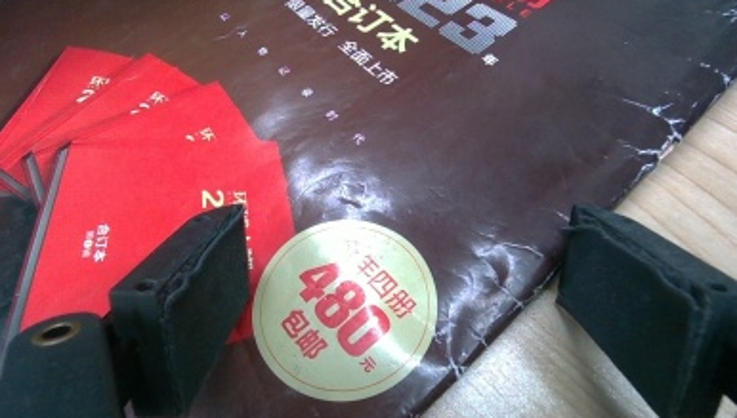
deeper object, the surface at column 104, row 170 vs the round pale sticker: the surface at column 104, row 170
